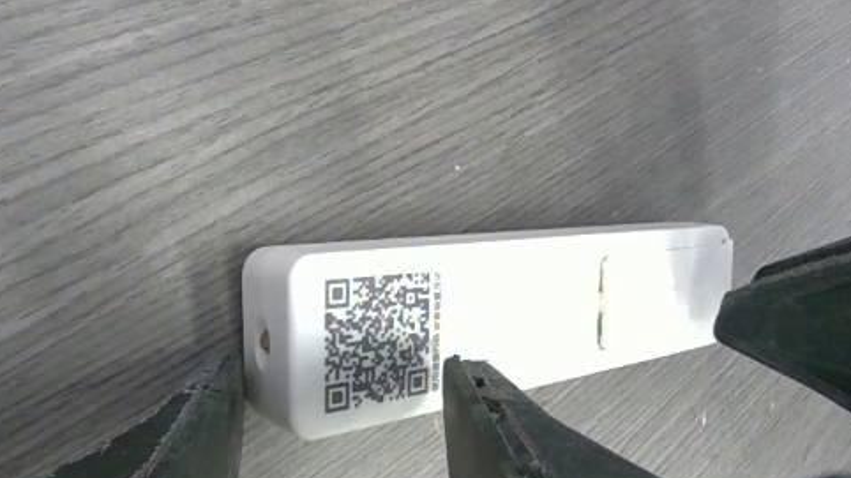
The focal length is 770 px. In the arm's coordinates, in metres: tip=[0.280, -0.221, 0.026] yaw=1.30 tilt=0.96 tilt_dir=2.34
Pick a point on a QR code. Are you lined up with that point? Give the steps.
QR code: at (382, 346)
Where the gripper would land if it went straight down: (352, 372)
Error right in the picture ≈ 0.003 m
Error up in the picture ≈ 0.006 m
Picture right, in the arm's axes = (cos(yaw), sin(yaw)) = (cos(1.30), sin(1.30)) = (0.267, 0.964)
Picture up, in the arm's axes = (-sin(yaw), cos(yaw)) = (-0.964, 0.267)
Move = error right × picture right + error up × picture up = 0.003 × (0.267, 0.964) + 0.006 × (-0.964, 0.267) = (-0.005, 0.004) m
New position = tip + move = (0.280, -0.221) + (-0.005, 0.004) = (0.275, -0.217) m
Distance to move = √((-0.005)² + 0.004²) = 0.006 m
Lined up (within 0.02 m)? 0.006 < 0.02, so yes
